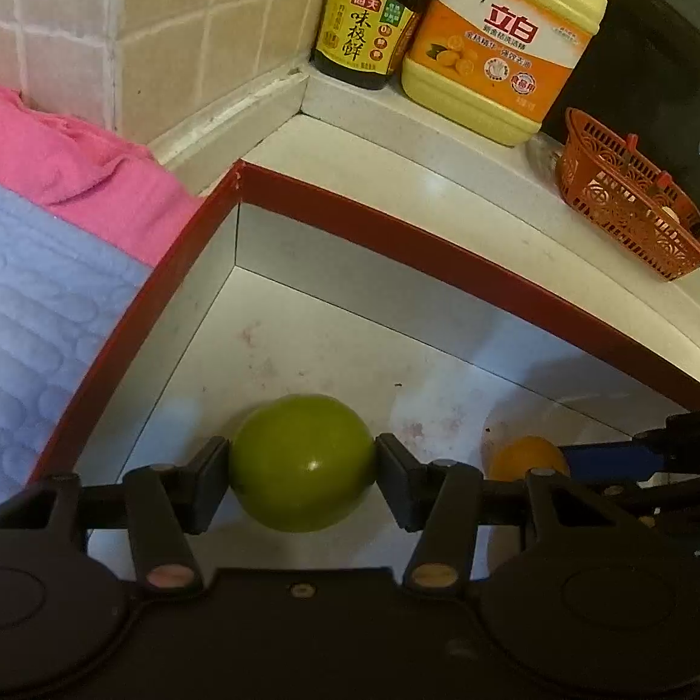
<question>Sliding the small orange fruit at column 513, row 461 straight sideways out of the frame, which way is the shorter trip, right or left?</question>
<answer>Right.</answer>
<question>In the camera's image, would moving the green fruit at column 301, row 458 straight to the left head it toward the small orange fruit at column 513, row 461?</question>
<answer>No.</answer>
